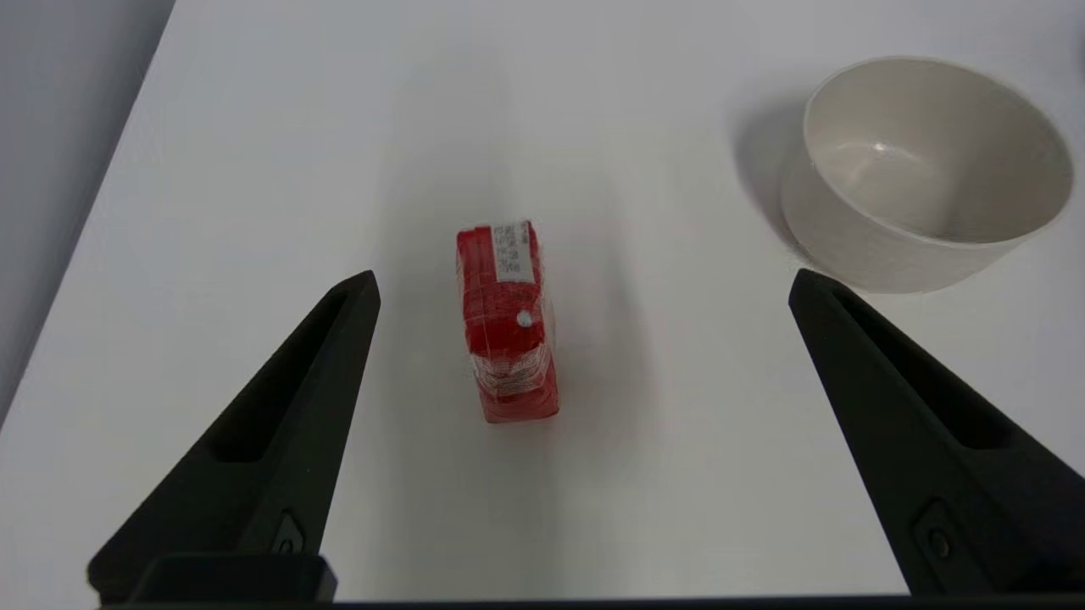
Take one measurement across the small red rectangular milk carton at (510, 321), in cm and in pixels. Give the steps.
Physical size ≈ 2.7 cm
Edge pixels: (466, 327), (548, 317)
Size in pixels = √((548 − 466)² + (327 − 317)²) = 83 px
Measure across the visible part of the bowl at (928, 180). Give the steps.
Physical size ≈ 11.7 cm
Edge pixels: (895, 291), (962, 66)
Size in pixels = √((962 − 895)² + (291 − 66)²) = 235 px
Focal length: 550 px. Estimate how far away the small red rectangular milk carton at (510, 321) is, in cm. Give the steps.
Distance = focal length × physical size / size in pixels = 550 × 2.7 / 83 = 17.9 cm
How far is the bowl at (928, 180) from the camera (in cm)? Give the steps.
Distance = focal length × physical size / size in pixels = 550 × 11.7 / 235 = 27.4 cm
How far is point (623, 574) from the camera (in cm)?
21.7
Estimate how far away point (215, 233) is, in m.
0.302
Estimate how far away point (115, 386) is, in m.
0.261
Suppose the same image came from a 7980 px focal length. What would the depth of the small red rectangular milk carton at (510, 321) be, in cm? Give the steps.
Distance = focal length × physical size / size in pixels = 7980 × 2.7 / 83 = 259.6 cm
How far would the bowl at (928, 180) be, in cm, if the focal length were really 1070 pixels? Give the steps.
Distance = focal length × physical size / size in pixels = 1070 × 11.7 / 235 = 53.3 cm
